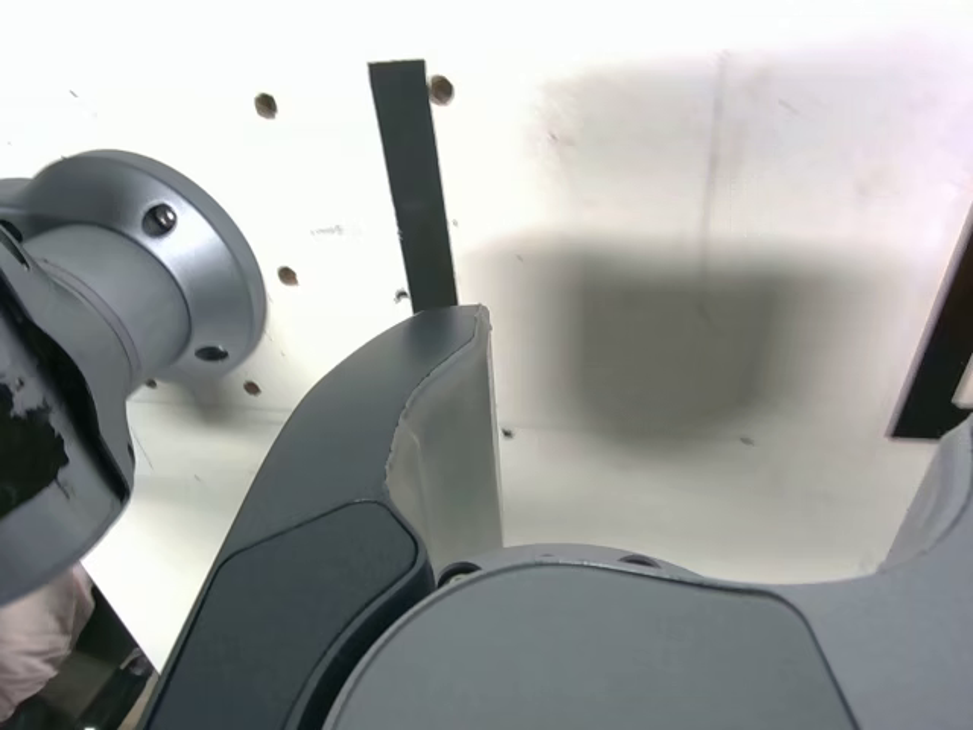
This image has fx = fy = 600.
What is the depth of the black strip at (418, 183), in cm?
21.9
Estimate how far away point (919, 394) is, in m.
0.22
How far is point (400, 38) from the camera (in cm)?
18.8
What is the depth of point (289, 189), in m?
0.23
